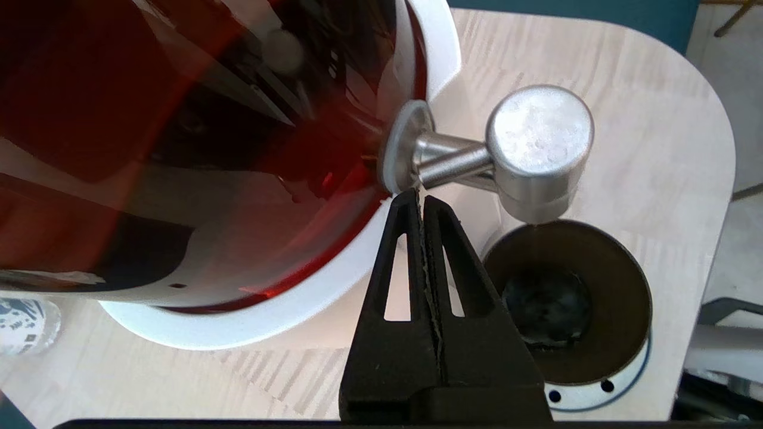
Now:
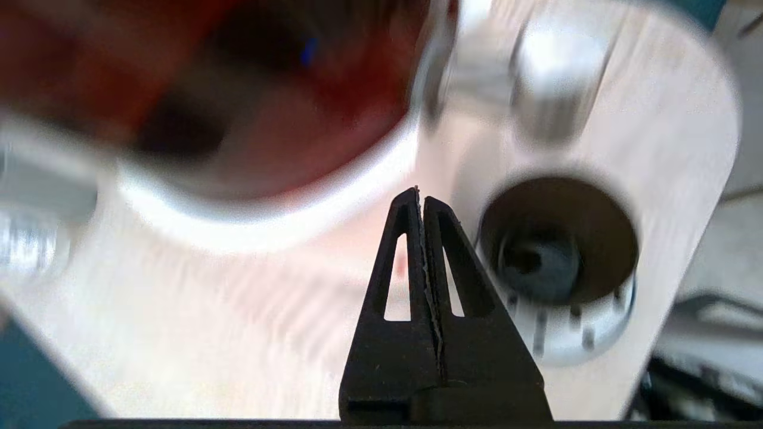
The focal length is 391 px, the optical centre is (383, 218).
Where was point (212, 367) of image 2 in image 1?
out of view
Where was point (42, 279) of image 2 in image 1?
[34, 356]
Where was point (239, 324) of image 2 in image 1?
[238, 390]
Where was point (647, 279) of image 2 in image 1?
[662, 313]
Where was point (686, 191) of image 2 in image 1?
[690, 214]
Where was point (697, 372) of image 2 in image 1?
[725, 379]
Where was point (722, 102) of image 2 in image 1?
[713, 119]
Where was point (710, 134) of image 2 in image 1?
[706, 153]
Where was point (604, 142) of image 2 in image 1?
[598, 169]
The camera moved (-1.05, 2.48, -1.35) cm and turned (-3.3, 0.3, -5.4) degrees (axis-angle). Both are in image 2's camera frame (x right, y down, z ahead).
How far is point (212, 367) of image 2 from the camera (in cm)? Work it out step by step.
Match in image 1: out of view, so can't triangulate
Depth by eye ≈ 41.8 cm
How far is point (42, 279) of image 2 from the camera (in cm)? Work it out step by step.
Match in image 1: (34, 356)
Lens distortion: small
Without the rotation = (34, 356) rotated by (3.3, -0.3, 5.4) degrees = (26, 299)
Disparity in y = 299 − 279 = 20 px
Pixels from centre = 299 − 218 = 81 px
Depth = (focal length × move down − pixels from centre × move ahead) ÷ disparity = (391 × 2.48 − 81 × (-1.35)) ÷ 20 = (969.68 − (-109.35)) ÷ 20 = 1079.03 ÷ 20 = 54.0 cm
